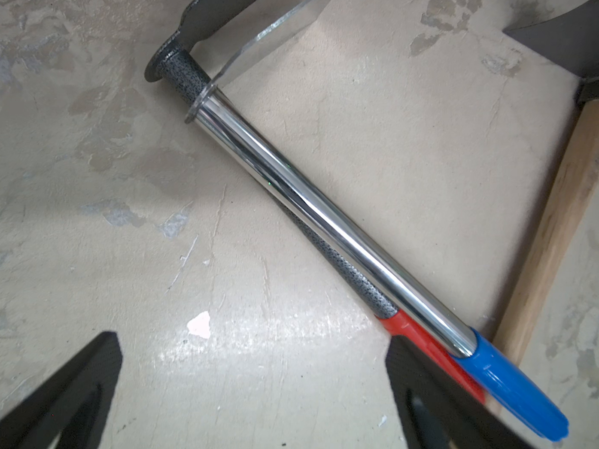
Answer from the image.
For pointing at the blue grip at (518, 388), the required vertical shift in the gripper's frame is down.
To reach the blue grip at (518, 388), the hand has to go right.
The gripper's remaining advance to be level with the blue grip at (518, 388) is 6 centimeters.
